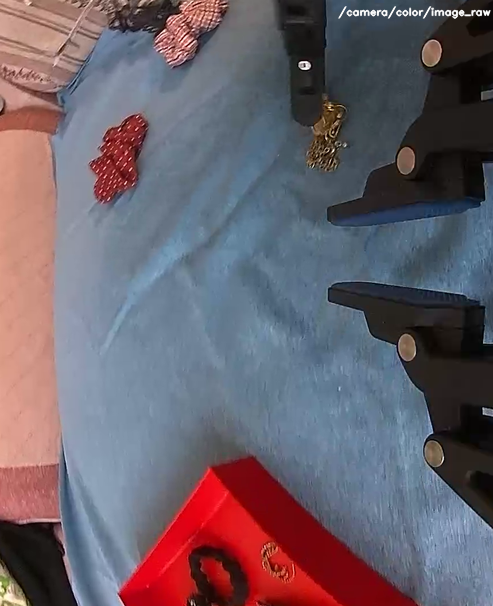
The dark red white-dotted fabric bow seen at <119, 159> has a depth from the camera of 31.5 cm.
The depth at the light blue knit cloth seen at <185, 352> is 25.5 cm.
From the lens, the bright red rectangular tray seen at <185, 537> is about 22.0 cm away.
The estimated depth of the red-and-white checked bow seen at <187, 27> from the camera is 27.3 cm.
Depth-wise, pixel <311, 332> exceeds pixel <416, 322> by 10.7 cm.
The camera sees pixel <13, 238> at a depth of 50.0 cm.
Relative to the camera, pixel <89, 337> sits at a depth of 37.1 cm.
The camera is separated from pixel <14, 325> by 46.3 cm.
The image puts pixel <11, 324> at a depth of 46.1 cm.
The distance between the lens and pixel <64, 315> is 44.2 cm.
